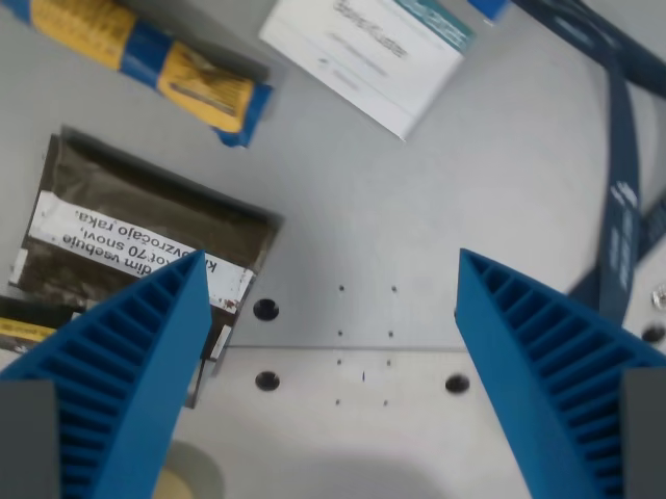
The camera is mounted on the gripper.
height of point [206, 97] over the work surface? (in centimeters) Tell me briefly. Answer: Its height is 3.2 cm.
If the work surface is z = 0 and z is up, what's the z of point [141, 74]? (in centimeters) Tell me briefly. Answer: Its height is 3.2 cm.
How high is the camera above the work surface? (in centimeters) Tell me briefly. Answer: The camera is at 38.0 cm.
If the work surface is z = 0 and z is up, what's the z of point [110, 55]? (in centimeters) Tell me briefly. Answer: Its height is 3.3 cm.
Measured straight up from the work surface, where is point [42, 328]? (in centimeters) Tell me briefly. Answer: It's 2.6 cm up.
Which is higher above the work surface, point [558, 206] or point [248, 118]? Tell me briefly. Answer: It's point [248, 118].
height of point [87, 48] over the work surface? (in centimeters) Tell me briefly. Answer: It's 3.0 cm up.
